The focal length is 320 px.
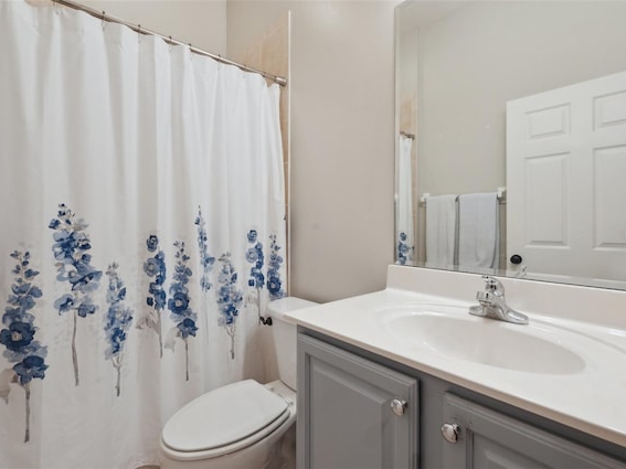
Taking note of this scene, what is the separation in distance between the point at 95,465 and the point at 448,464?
1263 millimetres

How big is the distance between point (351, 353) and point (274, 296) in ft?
3.08

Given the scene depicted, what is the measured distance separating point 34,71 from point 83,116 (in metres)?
0.18

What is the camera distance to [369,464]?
73 centimetres

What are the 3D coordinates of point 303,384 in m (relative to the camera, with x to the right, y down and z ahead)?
(-0.03, 0.42, 0.90)

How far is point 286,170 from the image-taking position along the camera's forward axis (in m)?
1.74

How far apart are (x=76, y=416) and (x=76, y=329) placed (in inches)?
12.1

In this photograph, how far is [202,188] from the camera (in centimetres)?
142

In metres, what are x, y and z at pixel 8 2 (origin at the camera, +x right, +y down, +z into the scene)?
(-0.97, -0.74, 1.00)

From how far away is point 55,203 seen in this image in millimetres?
1094

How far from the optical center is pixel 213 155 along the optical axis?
58.1 inches

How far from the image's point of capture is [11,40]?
101 cm

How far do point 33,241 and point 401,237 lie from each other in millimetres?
1279

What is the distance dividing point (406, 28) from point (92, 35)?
1146 mm

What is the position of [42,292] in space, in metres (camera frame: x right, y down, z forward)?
(-0.92, 0.20, 1.07)

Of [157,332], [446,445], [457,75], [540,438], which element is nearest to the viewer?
[540,438]

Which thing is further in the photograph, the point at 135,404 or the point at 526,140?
the point at 135,404

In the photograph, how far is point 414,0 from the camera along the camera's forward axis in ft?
3.83

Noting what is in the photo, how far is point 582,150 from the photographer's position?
2.83ft

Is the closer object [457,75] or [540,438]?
[540,438]

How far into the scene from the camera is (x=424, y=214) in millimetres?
1191

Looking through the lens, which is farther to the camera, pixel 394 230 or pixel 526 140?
pixel 394 230

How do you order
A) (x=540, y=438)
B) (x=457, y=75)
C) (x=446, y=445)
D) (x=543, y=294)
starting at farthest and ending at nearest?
(x=457, y=75)
(x=543, y=294)
(x=446, y=445)
(x=540, y=438)
